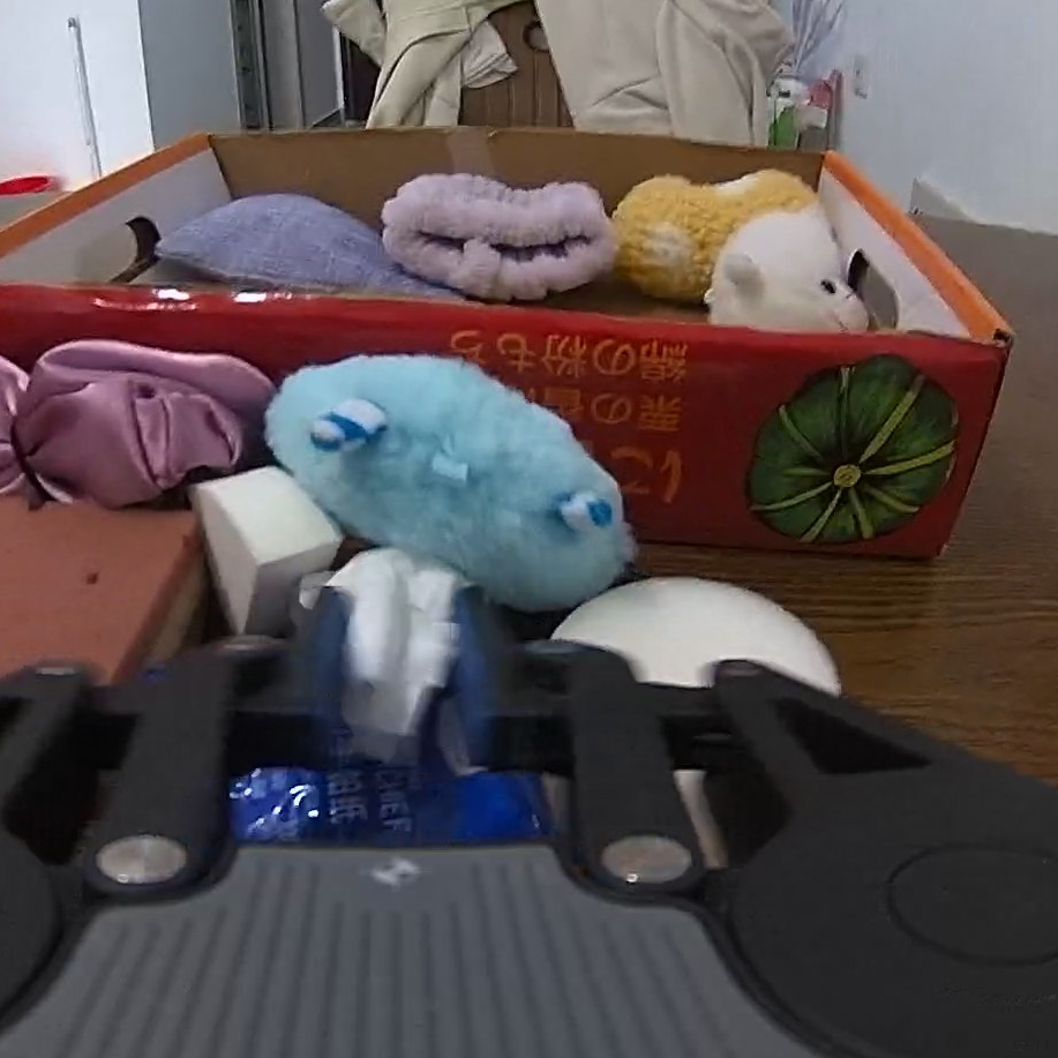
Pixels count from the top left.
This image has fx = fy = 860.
(1) the blue plush toy broader than 0.8 inches
A: Yes
B: No
Solution: A
(2) How much distance separates the camera from the purple satin bow?
A: 4.8 inches
B: 8.0 inches
C: 13.2 inches
Solution: B
(3) How far does the camera sit from the red cardboard box @ 732,435?
A: 27.3 inches
B: 8.3 inches
C: 15.0 inches
Solution: B
(4) how far away is the blue plush toy from the camera in this shot
A: 13.3 inches
B: 2.8 inches
C: 28.9 inches
D: 6.1 inches
Solution: D
(5) Say the depth of the white foam block @ 264,529.
A: 14.3 inches
B: 7.3 inches
Solution: B
